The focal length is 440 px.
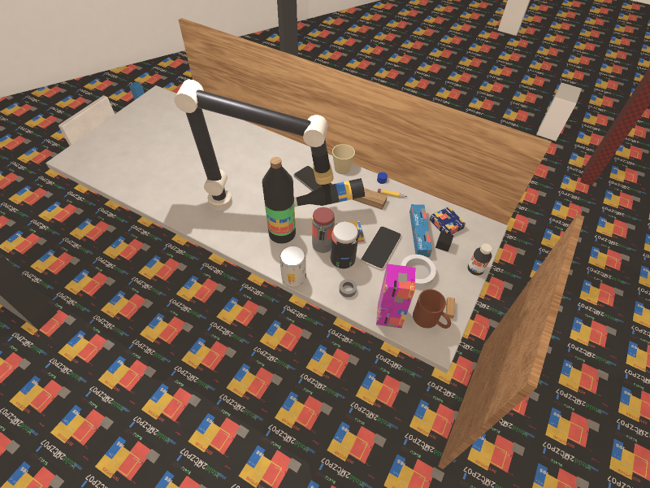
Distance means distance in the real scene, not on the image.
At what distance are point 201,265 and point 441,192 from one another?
126.0cm

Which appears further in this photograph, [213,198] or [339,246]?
[213,198]

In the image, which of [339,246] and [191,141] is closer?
[339,246]

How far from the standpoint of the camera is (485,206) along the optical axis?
1762mm

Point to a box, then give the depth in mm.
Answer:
[396,295], 1109 mm

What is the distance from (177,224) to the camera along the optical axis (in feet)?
4.75

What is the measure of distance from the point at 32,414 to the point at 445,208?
184.1cm

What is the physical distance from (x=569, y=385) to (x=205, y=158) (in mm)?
1797

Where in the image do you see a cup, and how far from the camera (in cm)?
[343,153], 160.8 cm

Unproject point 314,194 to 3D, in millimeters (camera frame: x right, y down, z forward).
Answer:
(-32, -154, 1384)

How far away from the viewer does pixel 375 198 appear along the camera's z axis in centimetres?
150.1

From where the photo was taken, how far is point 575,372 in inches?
78.14

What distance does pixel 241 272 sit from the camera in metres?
2.27

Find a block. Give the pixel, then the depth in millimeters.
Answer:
(444, 241), 1380 millimeters

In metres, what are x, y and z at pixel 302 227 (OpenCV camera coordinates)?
(-0.073, -0.055, 1.454)

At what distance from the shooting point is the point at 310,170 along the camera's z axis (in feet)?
5.27

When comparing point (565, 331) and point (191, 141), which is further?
point (565, 331)

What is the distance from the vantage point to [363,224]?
1.47 meters

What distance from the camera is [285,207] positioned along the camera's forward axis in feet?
4.21

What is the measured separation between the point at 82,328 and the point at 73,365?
0.18m
